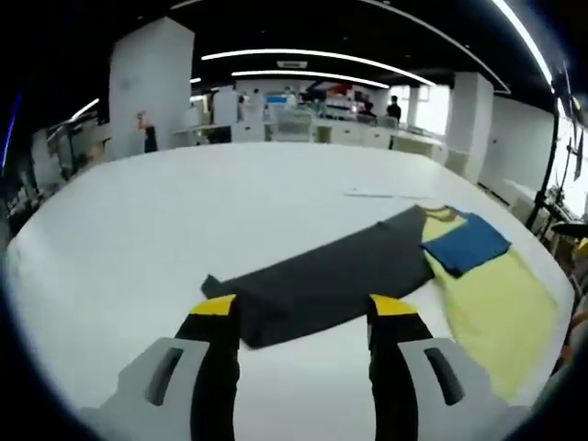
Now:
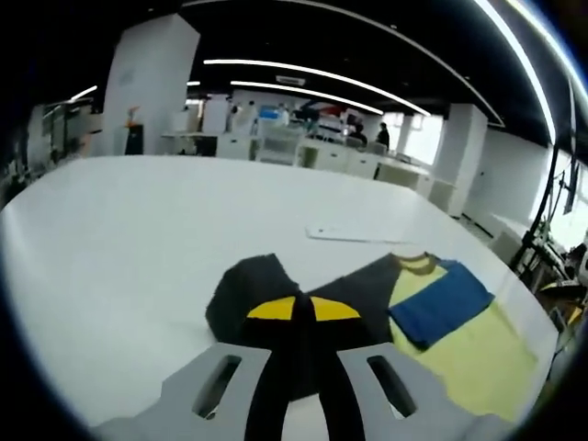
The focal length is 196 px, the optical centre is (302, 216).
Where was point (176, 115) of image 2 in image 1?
[186, 112]
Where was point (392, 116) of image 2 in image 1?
[399, 89]
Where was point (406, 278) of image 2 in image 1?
[432, 223]
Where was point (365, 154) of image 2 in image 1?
[377, 129]
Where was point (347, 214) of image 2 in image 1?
[372, 177]
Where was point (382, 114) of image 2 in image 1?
[388, 88]
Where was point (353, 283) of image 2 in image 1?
[390, 226]
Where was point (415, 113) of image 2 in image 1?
[421, 84]
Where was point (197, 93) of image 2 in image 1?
[200, 89]
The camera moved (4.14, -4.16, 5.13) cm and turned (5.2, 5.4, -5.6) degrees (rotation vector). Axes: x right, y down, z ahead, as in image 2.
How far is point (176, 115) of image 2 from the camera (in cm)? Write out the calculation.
Match in image 1: (186, 112)
Lens distortion: too large to triangulate
Depth ≈ 178.7 cm
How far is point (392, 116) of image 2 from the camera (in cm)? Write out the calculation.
Match in image 1: (399, 89)
Lens distortion: too large to triangulate
Depth ≈ 548.3 cm
